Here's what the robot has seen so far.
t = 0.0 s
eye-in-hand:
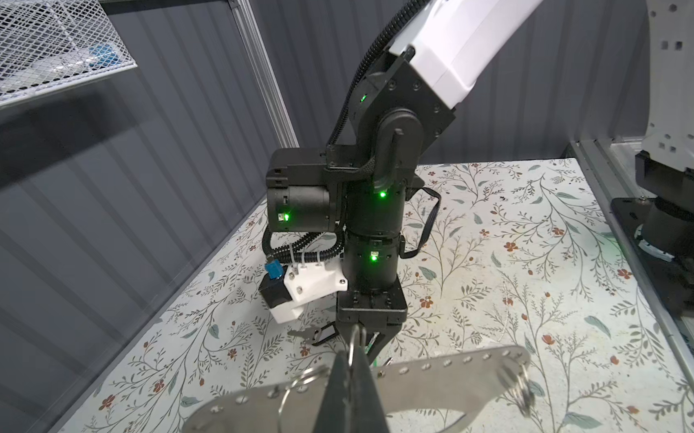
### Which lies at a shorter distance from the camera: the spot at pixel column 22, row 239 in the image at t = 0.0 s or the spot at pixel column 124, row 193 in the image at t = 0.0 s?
The spot at pixel column 22, row 239 in the image at t = 0.0 s is closer to the camera.

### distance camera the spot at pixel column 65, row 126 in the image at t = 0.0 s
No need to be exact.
I'd estimate 406 millimeters.

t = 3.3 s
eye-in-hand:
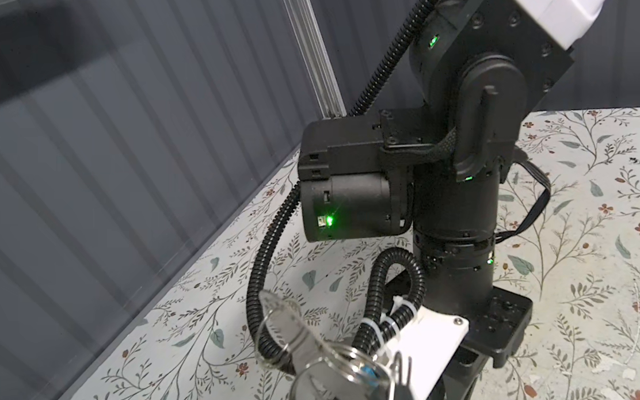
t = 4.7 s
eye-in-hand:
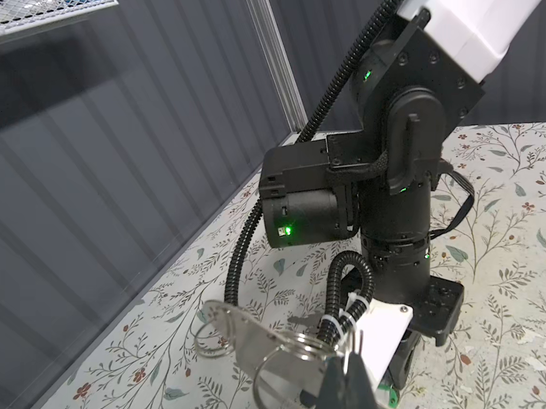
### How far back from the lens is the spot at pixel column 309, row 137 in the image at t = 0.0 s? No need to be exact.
Somewhere near 840 millimeters.

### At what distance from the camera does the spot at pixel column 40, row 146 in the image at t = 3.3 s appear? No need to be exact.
I'd say 500 millimeters.

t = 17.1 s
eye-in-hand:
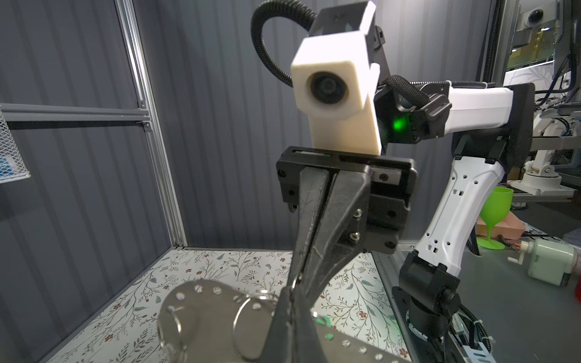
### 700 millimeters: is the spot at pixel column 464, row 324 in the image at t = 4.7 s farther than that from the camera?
nope

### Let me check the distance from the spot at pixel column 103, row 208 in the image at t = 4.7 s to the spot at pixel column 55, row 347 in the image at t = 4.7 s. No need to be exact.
That's roughly 187 millimeters.

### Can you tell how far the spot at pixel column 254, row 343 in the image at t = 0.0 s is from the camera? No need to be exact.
412 millimeters, roughly.

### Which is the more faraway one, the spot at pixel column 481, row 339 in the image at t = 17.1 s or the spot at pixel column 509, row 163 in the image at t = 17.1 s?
I'd go with the spot at pixel column 481, row 339 in the image at t = 17.1 s.

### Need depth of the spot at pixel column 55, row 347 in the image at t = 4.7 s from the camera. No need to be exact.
Close to 534 millimeters.

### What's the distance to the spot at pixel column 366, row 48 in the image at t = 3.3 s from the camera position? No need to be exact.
Looks like 774 millimeters.

